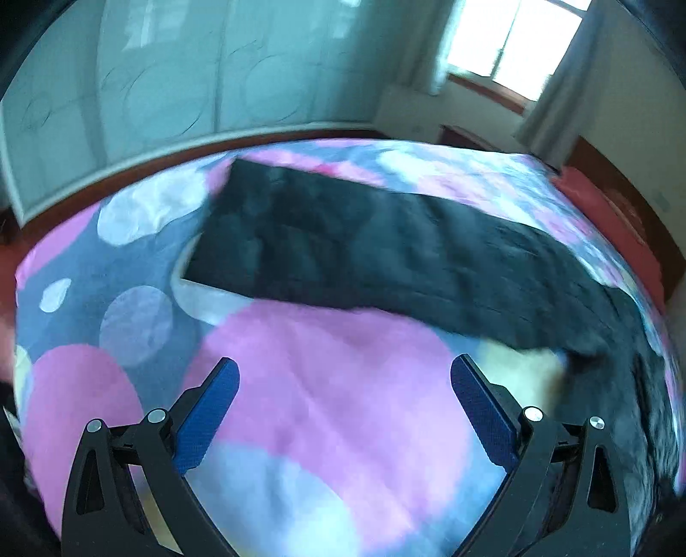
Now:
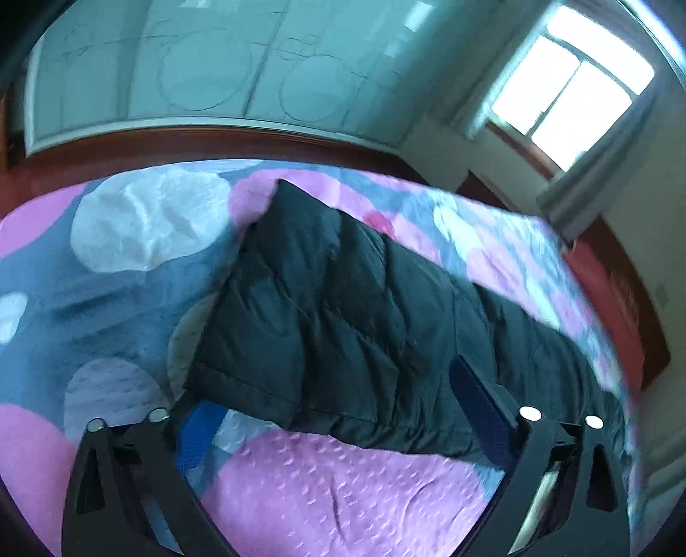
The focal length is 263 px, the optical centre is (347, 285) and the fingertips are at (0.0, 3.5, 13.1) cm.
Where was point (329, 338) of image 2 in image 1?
[281, 237]
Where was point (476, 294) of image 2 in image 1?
[416, 199]
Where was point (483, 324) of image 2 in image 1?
[428, 219]
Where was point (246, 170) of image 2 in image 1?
[216, 161]
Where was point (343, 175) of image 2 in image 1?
[295, 146]
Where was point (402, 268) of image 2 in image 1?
[336, 189]
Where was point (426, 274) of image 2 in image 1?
[359, 191]
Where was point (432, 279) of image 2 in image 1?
[365, 193]
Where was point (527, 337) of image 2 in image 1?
[480, 226]
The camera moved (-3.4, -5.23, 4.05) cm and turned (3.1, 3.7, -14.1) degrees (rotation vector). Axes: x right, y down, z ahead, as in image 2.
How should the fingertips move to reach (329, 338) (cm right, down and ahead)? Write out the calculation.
Match in image 1: (281, 237)
Lens distortion: small
With the camera's turn undone = (281, 237) rotated by (-3.1, -3.7, 14.1) degrees = (276, 234)
Disparity in y = 234 - 338 = -104 px
Pixels from centre = 234 - 285 = -51 px
Depth = (focal length * move down - pixels from centre * move ahead) / disparity = (263 * (-5.23) - (-51) * 4.05) / (-104) = (-1375.49 - (-206.55)) / (-104) = -1168.94 / (-104) = 11.2 cm
Right of the camera = (x - centre x) * depth / focal length = (329 - 347) * 11.2 / 263 = -0.8 cm
Down from the camera = (y - centre y) * depth / focal length = (338 - 285) * 11.2 / 263 = 2.3 cm
Offset = (right, down, depth) - fingertips = (-0.8, 2.3, 11.2) - (0.0, 3.5, 13.1) = (-0.8, -1.2, -1.9) cm
Between the fingers? maybe
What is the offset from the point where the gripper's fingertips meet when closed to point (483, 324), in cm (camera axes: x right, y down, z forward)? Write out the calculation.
Match in image 1: (428, 219)
Lens distortion: too large to triangulate
Depth ≈ 16.0 cm
Right of the camera ≈ 9.3 cm
Down from the camera ≈ 2.7 cm
Offset = (right, down, depth) - fingertips = (9.3, 2.7, 16.0) - (0.0, 3.5, 13.1) = (9.3, -0.8, 2.9) cm
Between the fingers? no
